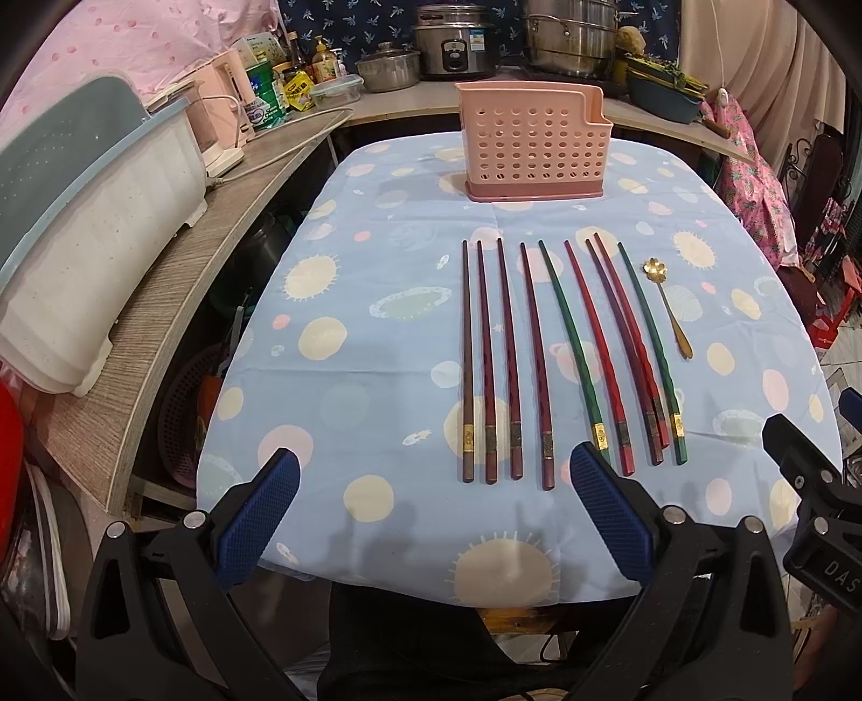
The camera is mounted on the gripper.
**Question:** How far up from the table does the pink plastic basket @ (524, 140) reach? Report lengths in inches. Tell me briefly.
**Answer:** It stands 5.7in high.

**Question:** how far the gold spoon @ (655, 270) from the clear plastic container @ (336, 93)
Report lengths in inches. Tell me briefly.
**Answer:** I get 33.0in.

